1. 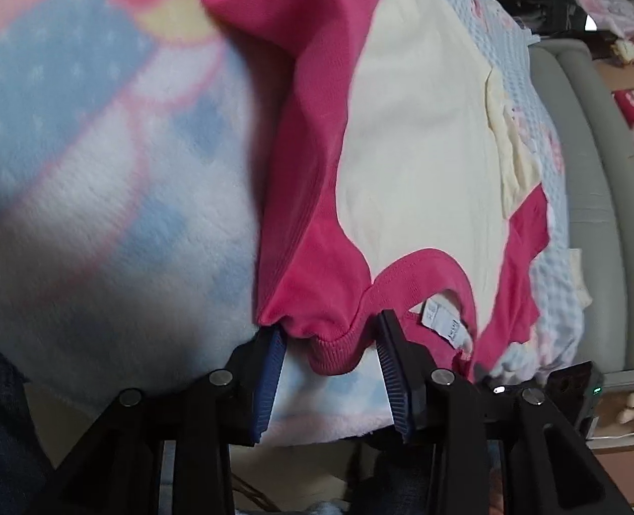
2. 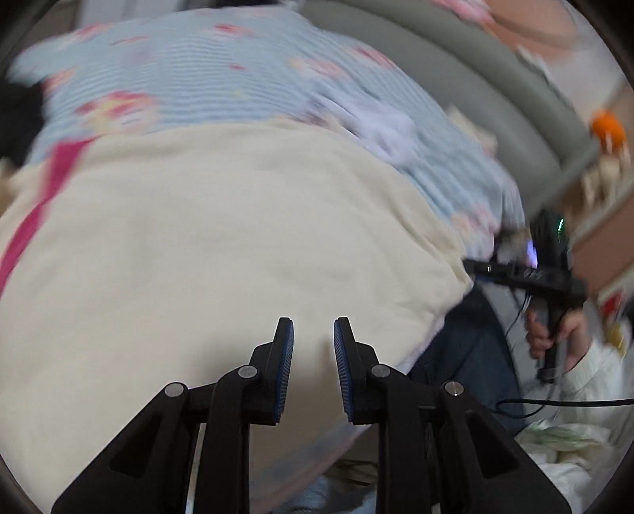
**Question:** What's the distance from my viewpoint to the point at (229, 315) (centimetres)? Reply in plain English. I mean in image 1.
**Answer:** The depth of the point at (229, 315) is 8.3 centimeters.

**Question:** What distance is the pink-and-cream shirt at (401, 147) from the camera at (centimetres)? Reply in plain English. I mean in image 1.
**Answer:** The pink-and-cream shirt at (401, 147) appears at a camera distance of 17.3 centimeters.

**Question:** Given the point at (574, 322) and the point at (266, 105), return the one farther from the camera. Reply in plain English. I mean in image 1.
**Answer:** Out of the point at (574, 322) and the point at (266, 105), the one further from the camera is the point at (574, 322).

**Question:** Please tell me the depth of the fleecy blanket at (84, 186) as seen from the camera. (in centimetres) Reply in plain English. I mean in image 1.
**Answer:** The fleecy blanket at (84, 186) has a depth from the camera of 4.6 centimeters.

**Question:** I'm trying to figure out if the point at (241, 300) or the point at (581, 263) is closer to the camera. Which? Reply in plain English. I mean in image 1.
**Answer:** Of the point at (241, 300) and the point at (581, 263), the camera is closer to the point at (241, 300).

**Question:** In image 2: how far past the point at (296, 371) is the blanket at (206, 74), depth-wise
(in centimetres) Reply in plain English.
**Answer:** From the viewpoint, the blanket at (206, 74) is farther than the point at (296, 371) by approximately 16.9 centimeters.

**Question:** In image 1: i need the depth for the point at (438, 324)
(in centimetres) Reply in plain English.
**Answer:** The camera is separated from the point at (438, 324) by 16.8 centimeters.

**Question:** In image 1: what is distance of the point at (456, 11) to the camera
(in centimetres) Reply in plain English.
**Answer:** From where the picture was taken, the point at (456, 11) is about 45.8 centimeters away.

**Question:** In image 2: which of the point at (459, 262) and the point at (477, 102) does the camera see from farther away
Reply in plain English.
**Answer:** Between the point at (477, 102) and the point at (459, 262), the one that lies farther from the camera is the point at (477, 102).

